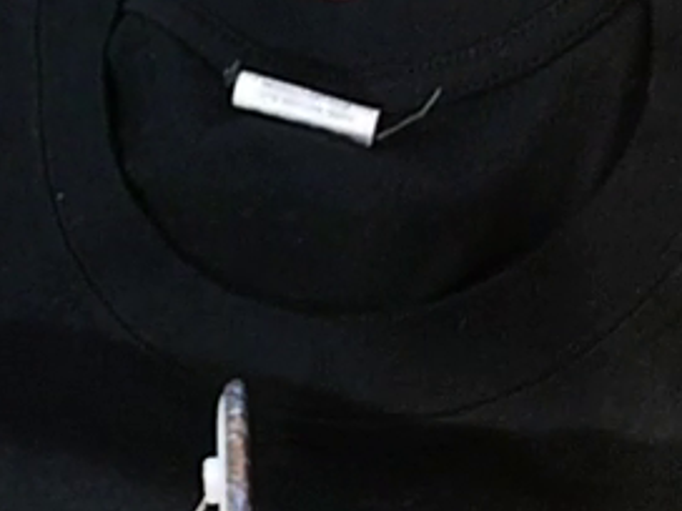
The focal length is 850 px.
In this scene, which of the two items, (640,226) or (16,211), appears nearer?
(640,226)

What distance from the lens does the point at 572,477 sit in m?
0.16

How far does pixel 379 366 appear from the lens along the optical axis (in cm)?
16.9

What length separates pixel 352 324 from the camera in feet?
0.56

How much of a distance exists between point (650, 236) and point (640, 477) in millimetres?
46

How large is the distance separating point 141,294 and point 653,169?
11.2cm

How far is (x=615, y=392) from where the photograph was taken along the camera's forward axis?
0.513ft

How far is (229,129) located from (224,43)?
0.75 inches

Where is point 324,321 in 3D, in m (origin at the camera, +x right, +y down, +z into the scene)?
(-0.003, 0.013, 0.173)

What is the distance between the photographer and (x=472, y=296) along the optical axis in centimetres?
16.4

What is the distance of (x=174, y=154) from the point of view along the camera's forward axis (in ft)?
0.61

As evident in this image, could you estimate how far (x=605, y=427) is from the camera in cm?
15.6

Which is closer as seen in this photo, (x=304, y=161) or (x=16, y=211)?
(x=304, y=161)

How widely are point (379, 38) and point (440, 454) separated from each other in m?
0.09

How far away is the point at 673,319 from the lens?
6.08 inches

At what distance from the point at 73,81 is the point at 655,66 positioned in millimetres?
131

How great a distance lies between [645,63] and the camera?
15.9cm

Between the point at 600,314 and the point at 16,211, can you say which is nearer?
the point at 600,314

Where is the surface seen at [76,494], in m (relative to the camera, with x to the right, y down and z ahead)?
(-0.050, 0.048, 0.156)

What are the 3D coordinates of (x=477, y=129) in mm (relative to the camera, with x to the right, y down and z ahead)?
(28, -25, 168)

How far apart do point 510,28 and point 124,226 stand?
96 millimetres
